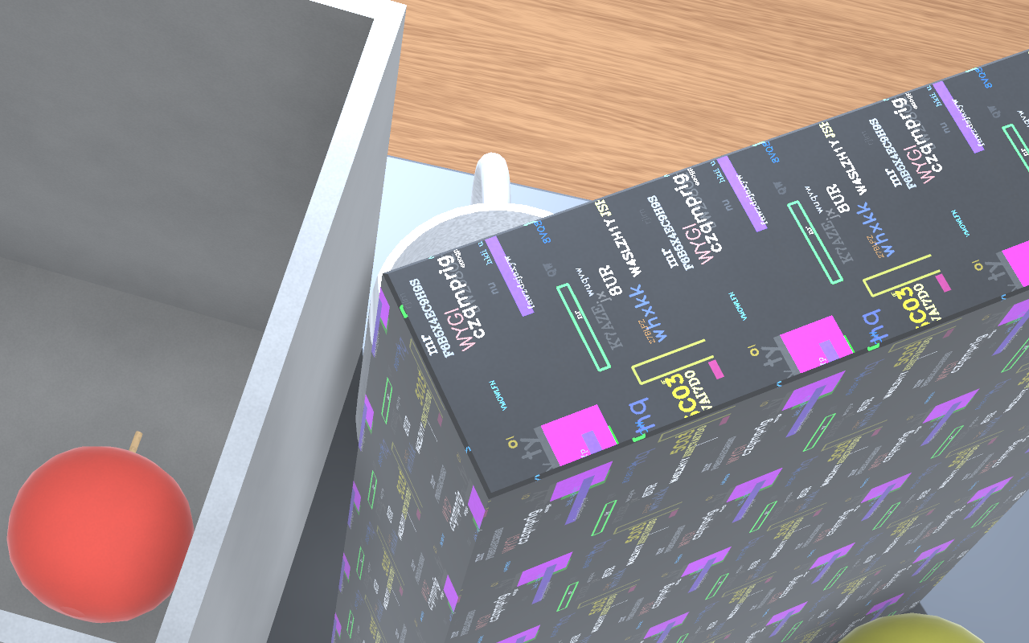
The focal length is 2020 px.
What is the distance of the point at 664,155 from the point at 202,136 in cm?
107.3

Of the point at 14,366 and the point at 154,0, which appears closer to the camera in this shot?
the point at 154,0

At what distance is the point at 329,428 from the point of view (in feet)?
2.311

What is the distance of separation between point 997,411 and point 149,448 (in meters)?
0.327

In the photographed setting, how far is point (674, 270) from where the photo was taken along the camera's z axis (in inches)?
16.41

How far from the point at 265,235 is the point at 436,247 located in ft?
0.197

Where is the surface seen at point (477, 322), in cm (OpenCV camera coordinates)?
(-0.7, 0.0, 40.6)

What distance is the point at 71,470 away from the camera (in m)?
0.653

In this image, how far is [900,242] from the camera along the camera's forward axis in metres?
0.426

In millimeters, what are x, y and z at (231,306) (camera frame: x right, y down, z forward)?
(-103, -5, 733)

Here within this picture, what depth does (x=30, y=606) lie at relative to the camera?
68.9cm

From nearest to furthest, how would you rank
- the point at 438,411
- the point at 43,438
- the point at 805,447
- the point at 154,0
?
the point at 438,411
the point at 805,447
the point at 154,0
the point at 43,438

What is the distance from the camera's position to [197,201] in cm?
66.9

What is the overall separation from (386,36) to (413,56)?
1151 mm

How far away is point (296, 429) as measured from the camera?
58.5 centimetres

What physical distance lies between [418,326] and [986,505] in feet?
0.901

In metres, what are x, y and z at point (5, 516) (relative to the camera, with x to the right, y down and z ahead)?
(-0.177, 0.068, 0.702)

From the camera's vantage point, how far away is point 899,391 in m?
0.454

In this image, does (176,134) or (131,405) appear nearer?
(176,134)

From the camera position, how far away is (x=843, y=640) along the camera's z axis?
680mm

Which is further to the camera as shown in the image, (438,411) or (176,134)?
(176,134)

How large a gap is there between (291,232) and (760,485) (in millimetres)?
247

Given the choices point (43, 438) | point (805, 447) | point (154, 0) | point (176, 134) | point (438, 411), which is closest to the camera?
point (438, 411)
